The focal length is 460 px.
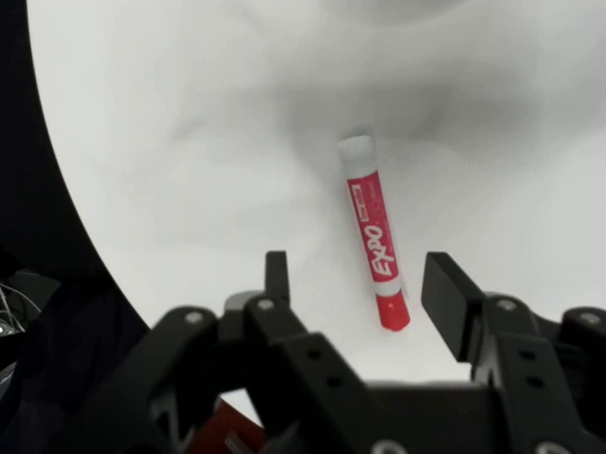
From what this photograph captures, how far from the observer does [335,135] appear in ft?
0.939

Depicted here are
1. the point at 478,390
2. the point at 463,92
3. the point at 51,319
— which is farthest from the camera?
the point at 51,319

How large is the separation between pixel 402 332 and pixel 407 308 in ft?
0.064

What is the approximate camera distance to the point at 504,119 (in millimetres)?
258

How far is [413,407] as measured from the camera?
0.298 feet

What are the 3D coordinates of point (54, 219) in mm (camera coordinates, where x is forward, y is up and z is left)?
(696, 11, 386)

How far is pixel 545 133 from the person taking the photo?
0.255 m

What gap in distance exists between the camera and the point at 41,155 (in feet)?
2.143

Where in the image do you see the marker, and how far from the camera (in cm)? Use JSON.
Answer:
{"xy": [373, 234], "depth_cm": 29.3}

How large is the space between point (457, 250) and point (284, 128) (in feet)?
0.430

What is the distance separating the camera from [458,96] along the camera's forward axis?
260mm

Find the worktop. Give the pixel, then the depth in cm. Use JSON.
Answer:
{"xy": [165, 190], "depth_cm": 33.6}

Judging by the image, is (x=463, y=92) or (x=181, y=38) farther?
(x=181, y=38)

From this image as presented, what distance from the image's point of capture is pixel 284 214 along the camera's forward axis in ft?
1.037

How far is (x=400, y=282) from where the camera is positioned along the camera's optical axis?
1.016 ft

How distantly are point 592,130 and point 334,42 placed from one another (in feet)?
0.467

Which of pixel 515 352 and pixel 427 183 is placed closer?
pixel 515 352

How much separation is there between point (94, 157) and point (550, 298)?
1.067ft

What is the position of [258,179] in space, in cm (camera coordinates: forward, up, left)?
(31.2, 3.2, 3.0)
